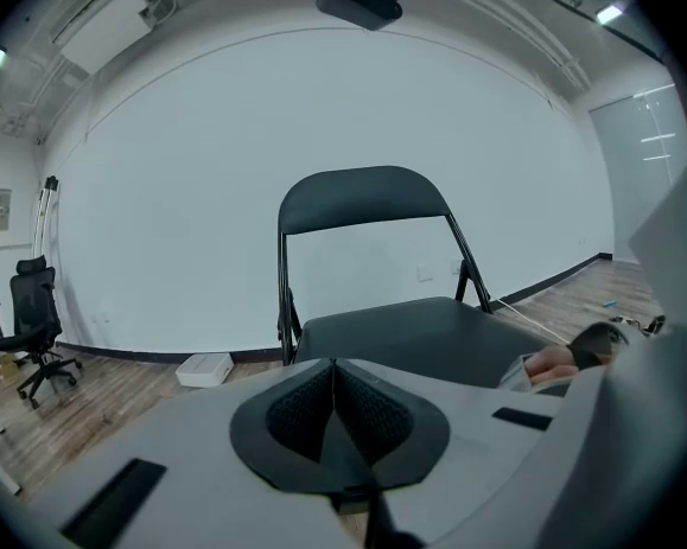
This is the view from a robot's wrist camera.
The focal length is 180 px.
Need depth of the white box @ 202,369 from the camera. I need it in cm. That's 64.5 cm.
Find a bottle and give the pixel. This photo doesn't show any bottle.
Tell me how far into the scene pixel 192,377 sits, measured from the camera. I need it in cm. The camera is 60.4 cm from pixel 192,377.
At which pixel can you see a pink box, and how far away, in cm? I don't see the pink box anywhere in the frame.
